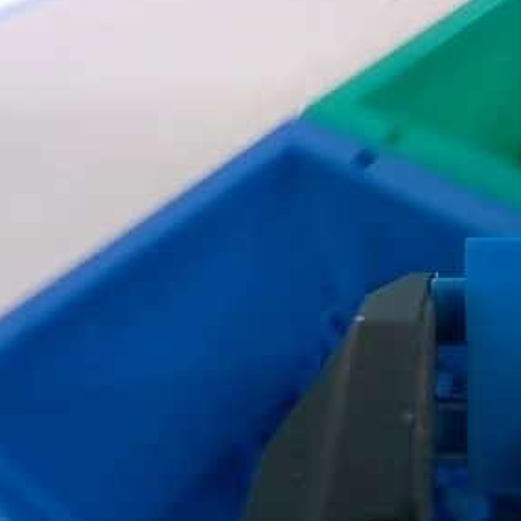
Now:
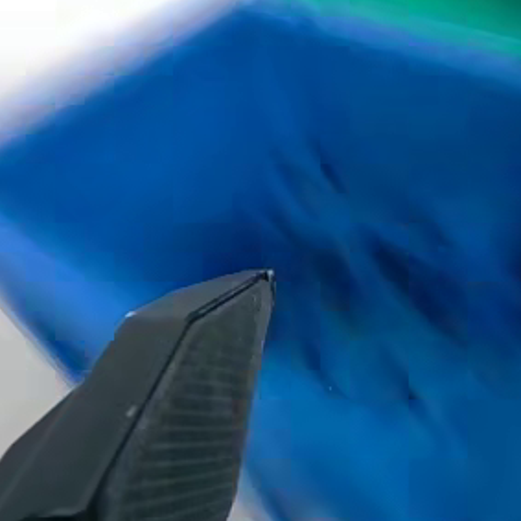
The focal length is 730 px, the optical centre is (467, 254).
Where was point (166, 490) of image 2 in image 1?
on the gripper
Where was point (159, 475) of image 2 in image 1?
on the gripper
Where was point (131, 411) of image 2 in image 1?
on the gripper
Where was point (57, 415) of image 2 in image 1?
on the gripper
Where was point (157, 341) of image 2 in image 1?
on the gripper
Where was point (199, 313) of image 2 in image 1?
on the gripper
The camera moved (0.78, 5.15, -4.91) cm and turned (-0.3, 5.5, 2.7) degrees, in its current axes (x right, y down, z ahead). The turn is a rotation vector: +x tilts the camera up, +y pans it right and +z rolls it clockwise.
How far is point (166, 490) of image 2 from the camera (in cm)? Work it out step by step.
In image 1: it moves with the camera, so can't triangulate
Depth ≈ 6.6 cm
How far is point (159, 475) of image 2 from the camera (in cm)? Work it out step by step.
In image 1: it moves with the camera, so can't triangulate
Depth ≈ 6.5 cm
